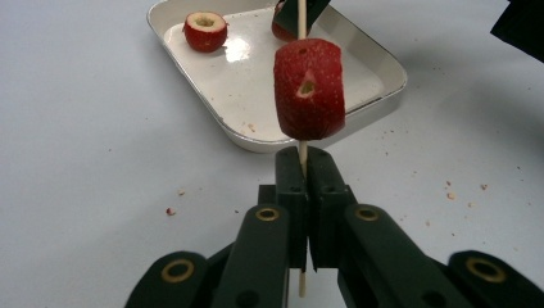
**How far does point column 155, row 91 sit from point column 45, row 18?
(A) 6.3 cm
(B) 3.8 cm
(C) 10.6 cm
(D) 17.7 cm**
(C)

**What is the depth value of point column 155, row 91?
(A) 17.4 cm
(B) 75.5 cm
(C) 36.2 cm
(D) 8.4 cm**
(A)

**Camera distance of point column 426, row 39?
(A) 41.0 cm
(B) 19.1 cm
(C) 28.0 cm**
(C)

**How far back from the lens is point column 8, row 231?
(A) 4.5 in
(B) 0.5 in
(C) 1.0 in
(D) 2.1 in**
(A)

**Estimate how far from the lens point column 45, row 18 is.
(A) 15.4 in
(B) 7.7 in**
(B)

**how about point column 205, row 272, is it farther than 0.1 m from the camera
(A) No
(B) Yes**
(A)

